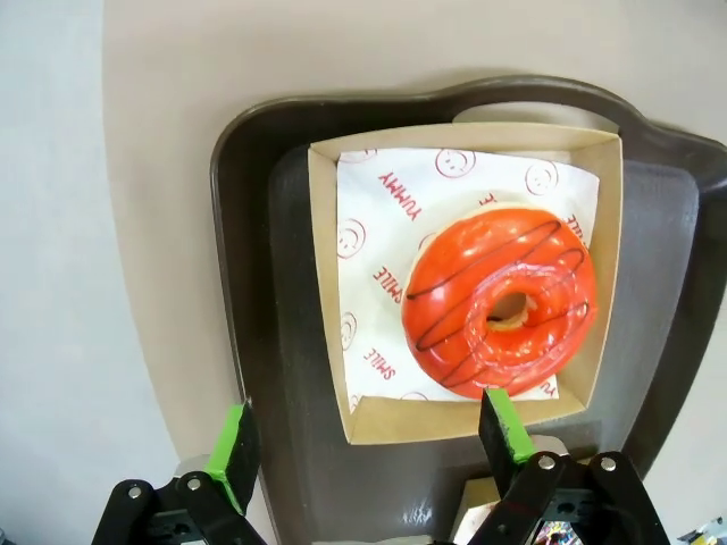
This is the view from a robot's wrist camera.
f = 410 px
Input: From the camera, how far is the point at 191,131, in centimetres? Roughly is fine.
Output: 18 cm
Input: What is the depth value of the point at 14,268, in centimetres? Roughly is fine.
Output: 21 cm
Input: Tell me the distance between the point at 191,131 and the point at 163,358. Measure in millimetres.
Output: 132 mm
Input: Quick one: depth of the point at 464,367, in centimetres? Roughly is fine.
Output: 17 cm
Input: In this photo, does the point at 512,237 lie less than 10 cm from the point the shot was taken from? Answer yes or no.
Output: no
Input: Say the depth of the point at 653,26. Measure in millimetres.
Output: 154 mm
